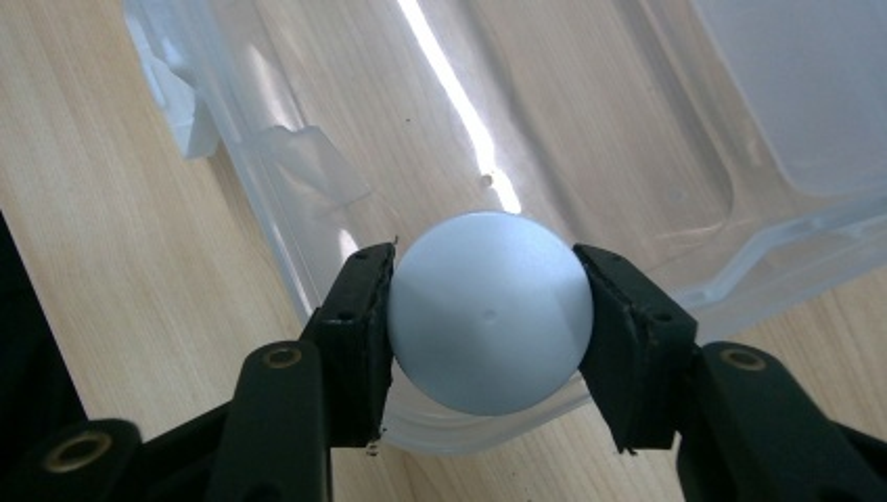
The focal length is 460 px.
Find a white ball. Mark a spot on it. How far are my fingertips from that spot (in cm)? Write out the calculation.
Where the fingertips would meet: pixel (478, 277), depth ≈ 11.2 cm
White ball: pixel (490, 312), depth ≈ 8.1 cm
Forward = object depth - fingertip depth = 8.1 - 11.2 = -3.1 cm
Right of the fingertips ≈ 0.0 cm
Down from the fingertips ≈ 0.5 cm
Distance = sqrt(forward^2 + right^2 + down^2) = sqrt((-3.1)^2 + 0.0^2 + 0.5^2) = 3.1 cm
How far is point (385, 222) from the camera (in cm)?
22.1
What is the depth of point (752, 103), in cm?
22.0
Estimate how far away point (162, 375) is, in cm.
21.9
